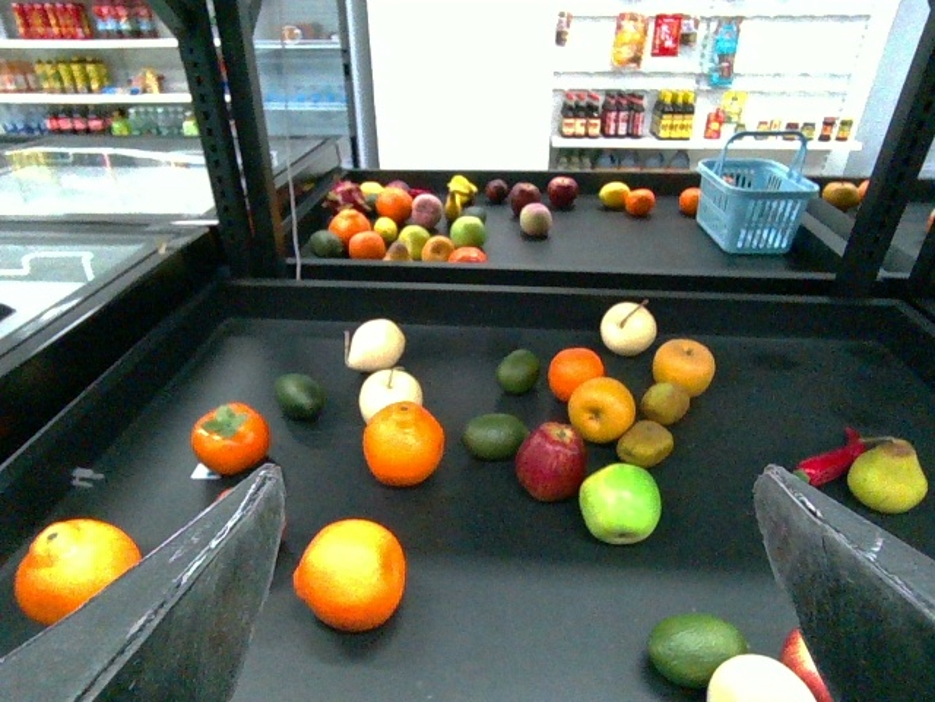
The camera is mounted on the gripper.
How broad is the green apple at pixel x=620, y=503, in cm?
Answer: 8.4 cm or so.
